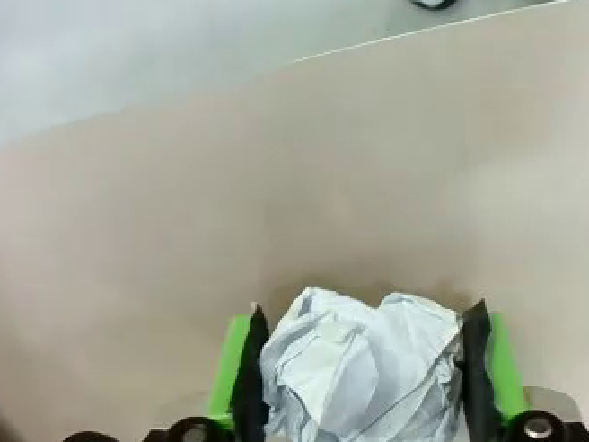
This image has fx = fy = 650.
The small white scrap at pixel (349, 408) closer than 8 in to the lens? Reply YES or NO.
YES.
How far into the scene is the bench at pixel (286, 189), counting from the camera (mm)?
About 158 mm.
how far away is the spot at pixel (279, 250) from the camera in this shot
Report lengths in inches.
About 6.3 in.
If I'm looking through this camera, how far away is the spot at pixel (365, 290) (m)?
About 0.161 m.
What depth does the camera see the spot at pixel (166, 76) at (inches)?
About 40.7 in.
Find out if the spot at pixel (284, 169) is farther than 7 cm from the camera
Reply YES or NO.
YES.
